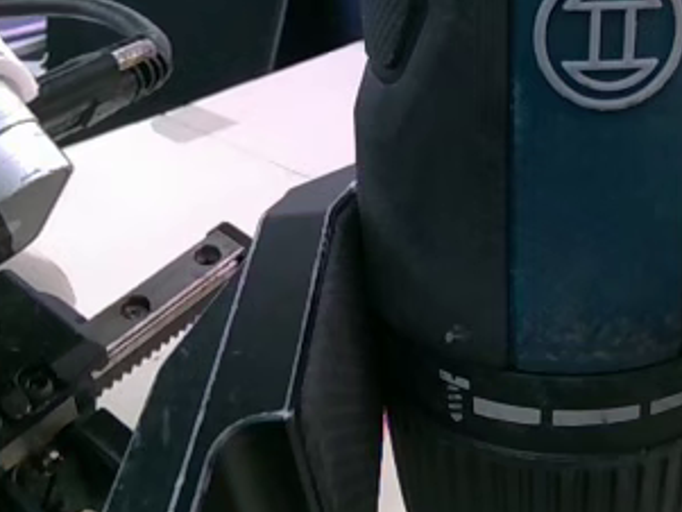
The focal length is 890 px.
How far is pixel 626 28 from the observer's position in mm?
64

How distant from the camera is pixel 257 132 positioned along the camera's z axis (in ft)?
1.942

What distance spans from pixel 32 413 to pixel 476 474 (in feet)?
0.332

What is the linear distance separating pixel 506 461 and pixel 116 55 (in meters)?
0.105

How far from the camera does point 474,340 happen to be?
0.079 meters

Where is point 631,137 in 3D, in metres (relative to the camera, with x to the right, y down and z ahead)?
(0.023, -0.009, 0.068)

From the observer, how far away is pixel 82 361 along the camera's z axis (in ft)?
0.563

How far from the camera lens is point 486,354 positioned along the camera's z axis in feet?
0.261

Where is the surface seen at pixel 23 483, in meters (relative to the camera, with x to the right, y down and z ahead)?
(-0.054, 0.039, 0.170)

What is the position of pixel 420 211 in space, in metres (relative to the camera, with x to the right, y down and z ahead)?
(0.007, -0.004, 0.077)

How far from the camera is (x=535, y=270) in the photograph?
74 mm

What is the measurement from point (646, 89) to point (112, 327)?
0.138 m

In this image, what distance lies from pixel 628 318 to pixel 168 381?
3.8cm

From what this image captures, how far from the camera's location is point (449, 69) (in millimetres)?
69

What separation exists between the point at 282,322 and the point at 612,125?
0.030 meters

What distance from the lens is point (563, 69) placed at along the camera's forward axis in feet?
0.217

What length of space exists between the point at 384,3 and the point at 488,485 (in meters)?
0.047

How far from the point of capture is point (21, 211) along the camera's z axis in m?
0.134
